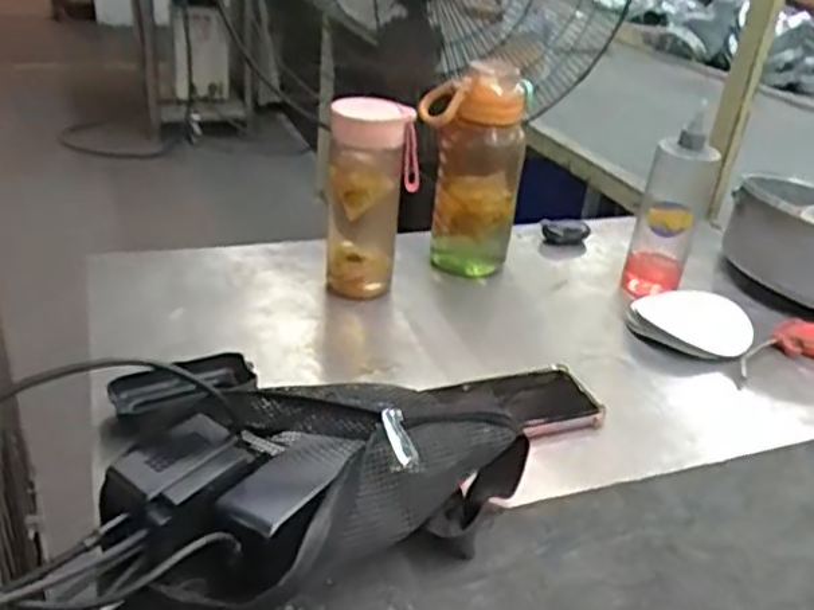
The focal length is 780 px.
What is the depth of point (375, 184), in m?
0.75
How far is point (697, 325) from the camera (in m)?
0.80
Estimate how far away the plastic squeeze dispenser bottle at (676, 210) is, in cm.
83.6
